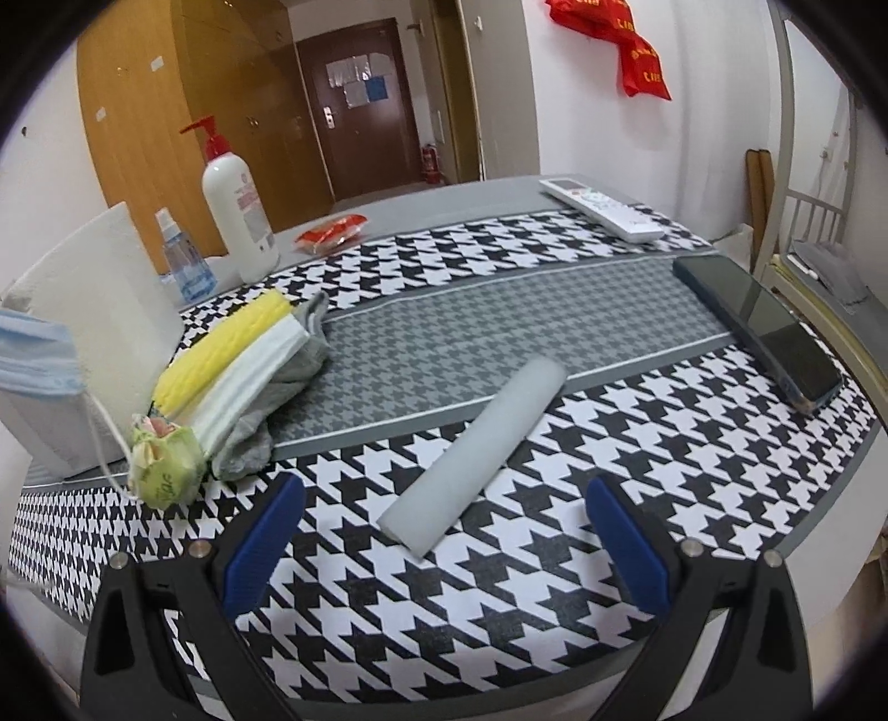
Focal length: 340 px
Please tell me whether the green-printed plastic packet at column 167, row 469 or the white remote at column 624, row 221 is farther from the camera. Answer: white remote
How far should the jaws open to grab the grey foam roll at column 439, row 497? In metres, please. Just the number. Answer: 0.021
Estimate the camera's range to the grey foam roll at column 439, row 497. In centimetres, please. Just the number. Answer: 12.3
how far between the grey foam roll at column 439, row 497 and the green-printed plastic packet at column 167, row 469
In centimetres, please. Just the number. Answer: 13.1
